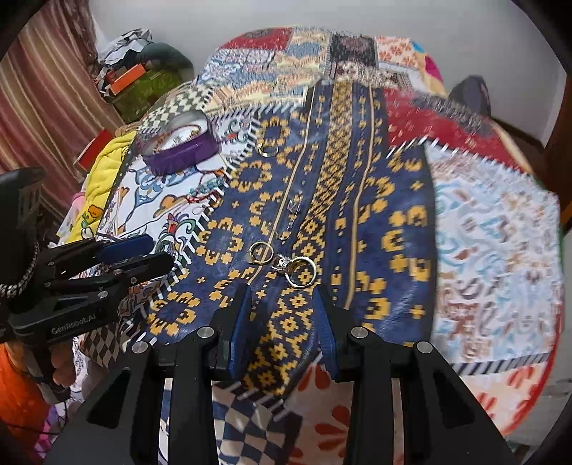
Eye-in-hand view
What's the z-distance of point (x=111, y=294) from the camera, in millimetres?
102 millimetres
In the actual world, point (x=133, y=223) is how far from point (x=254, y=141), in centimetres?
16.3 centimetres
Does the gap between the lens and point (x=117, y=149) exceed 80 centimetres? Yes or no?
No
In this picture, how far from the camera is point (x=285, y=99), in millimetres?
229 millimetres
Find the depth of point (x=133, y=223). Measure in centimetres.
19.9 centimetres
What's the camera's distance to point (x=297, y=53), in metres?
0.486 metres
